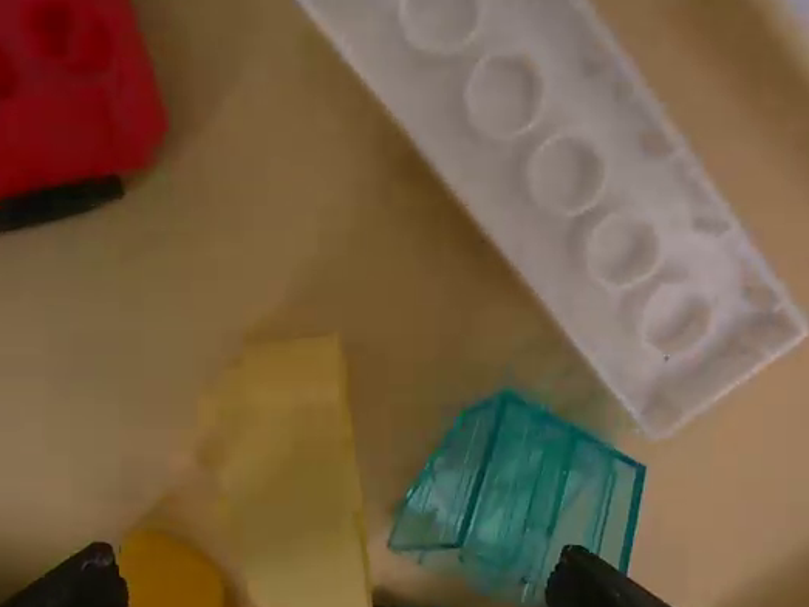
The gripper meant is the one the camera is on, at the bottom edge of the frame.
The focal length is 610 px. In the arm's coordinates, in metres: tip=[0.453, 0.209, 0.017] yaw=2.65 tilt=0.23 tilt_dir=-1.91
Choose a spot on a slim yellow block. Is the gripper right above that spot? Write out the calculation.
Slim yellow block: pixel (294, 502)
Going straight down, the gripper lands at: (334, 569)
Error right in the image: about -0.007 m
Error up in the image: about 0.012 m
Image right, in the arm's axes = (cos(yaw), sin(yaw)) = (cos(2.65), sin(2.65)) = (-0.882, 0.472)
Image up, in the arm's axes = (-sin(yaw), cos(yaw)) = (-0.472, -0.882)
Move = error right * image right + error up * image up = -0.007 * (-0.882, 0.472) + 0.012 * (-0.472, -0.882) = (0.001, -0.014) m
New position = tip + move = (0.453, 0.209) + (0.001, -0.014) = (0.454, 0.195) m
Length of the move = sqrt(0.001^2 + (-0.014)^2) = 0.014 m
Lined up (within 0.02 m)? 0.014 < 0.02, so yes
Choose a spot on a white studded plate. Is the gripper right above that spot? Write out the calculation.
White studded plate: pixel (565, 177)
Going straight down, the gripper lands at: (334, 569)
Error right in the image: about 0.038 m
Error up in the image: about 0.062 m
Image right, in the arm's axes = (cos(yaw), sin(yaw)) = (cos(2.65), sin(2.65)) = (-0.882, 0.472)
Image up, in the arm's axes = (-sin(yaw), cos(yaw)) = (-0.472, -0.882)
Move = error right * image right + error up * image up = 0.038 * (-0.882, 0.472) + 0.062 * (-0.472, -0.882) = (-0.063, -0.037) m
New position = tip + move = (0.453, 0.209) + (-0.063, -0.037) = (0.390, 0.172) m
Length of the move = sqrt((-0.063)^2 + (-0.037)^2) = 0.073 m
Lined up (within 0.02 m)? 0.073 >= 0.02, so no
